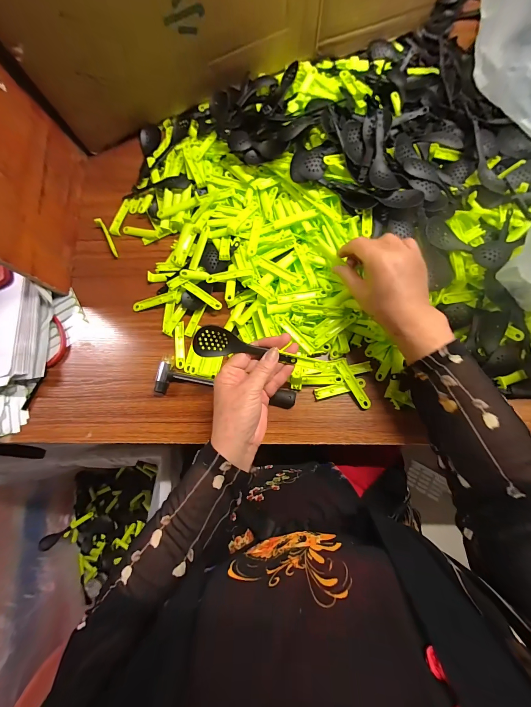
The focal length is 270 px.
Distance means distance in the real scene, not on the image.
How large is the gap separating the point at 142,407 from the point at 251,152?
44.7cm

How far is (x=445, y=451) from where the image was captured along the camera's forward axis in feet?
1.044

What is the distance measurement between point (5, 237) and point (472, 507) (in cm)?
65.9

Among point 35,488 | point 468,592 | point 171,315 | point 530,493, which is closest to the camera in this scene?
point 468,592

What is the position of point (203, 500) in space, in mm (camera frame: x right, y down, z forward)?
(-66, 157, 289)

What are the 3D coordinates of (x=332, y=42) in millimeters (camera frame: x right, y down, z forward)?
(123, -569, 495)

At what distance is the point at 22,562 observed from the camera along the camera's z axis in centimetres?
78.4

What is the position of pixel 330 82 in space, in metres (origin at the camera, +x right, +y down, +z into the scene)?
(0.110, -0.454, 0.454)

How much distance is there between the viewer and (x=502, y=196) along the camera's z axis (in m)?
0.401

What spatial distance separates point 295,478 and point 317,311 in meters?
0.256

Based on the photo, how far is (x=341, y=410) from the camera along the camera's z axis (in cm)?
39.6

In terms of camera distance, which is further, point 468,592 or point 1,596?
point 1,596

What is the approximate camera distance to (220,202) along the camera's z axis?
46.2 centimetres

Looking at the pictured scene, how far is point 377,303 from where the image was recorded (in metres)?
0.326

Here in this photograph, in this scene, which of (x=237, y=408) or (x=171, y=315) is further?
(x=171, y=315)

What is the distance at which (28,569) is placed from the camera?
799mm

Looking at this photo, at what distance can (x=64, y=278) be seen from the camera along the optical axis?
1.486 ft

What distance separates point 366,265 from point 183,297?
10.89 inches

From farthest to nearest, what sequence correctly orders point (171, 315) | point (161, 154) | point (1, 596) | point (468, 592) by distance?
point (1, 596)
point (161, 154)
point (171, 315)
point (468, 592)

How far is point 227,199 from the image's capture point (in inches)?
18.20

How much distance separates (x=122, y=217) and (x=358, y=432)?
1.744 feet

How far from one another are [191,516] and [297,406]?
19.3cm

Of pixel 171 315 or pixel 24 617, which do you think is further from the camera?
pixel 24 617
